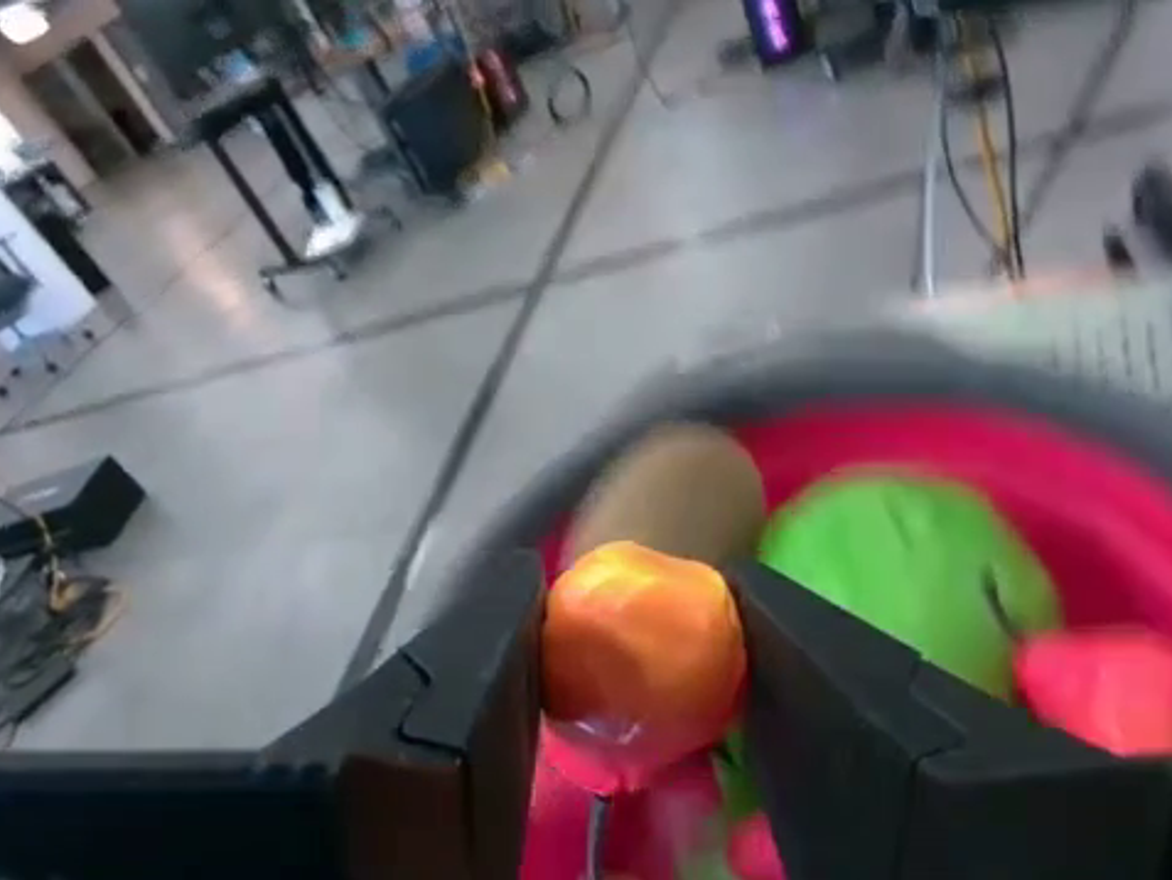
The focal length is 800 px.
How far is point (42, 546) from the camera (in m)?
2.61
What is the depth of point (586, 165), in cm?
362.5
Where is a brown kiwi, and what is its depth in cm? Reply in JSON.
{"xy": [671, 500], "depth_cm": 21.6}
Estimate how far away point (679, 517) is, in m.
0.21
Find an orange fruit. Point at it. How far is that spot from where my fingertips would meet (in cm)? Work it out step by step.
Where the fingertips would meet: pixel (636, 589), depth ≈ 11.0 cm
Orange fruit: pixel (640, 652), depth ≈ 8.9 cm
Ahead = object depth - fingertip depth = 8.9 - 11.0 = -2.1 cm
Right of the fingertips ≈ -0.1 cm
Down from the fingertips ≈ 0.4 cm
Distance = √(ahead² + right² + down²) = √((-2.1)² + (-0.1)² + 0.4²) = 2.1 cm
